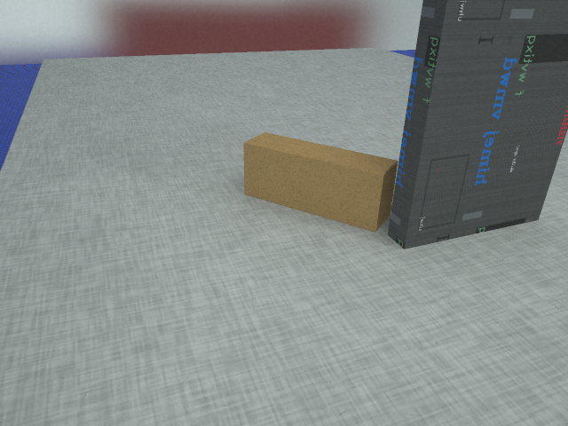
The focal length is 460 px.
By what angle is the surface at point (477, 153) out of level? ~90°
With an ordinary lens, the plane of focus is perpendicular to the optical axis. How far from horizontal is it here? ~62°
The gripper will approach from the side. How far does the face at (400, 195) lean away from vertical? ~0°
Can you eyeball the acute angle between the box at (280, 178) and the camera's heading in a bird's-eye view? ~60°
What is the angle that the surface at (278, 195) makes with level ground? ~90°
